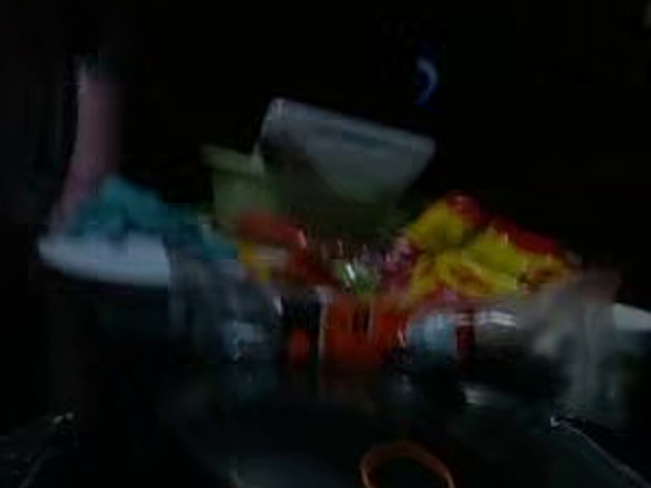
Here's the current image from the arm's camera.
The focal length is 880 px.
depth gap the point at (379,194) vs the point at (3,227): 0.335 m
farther target (the point at (258,303), the point at (447,415)): the point at (258,303)
straight-line distance the point at (258,303) to the point at (447,415): 0.150 m
estimated depth of the point at (467,334): 0.529 m
camera depth of the point at (473,345): 0.532 m
line length the point at (379,194) to the point at (467,334): 0.421 m
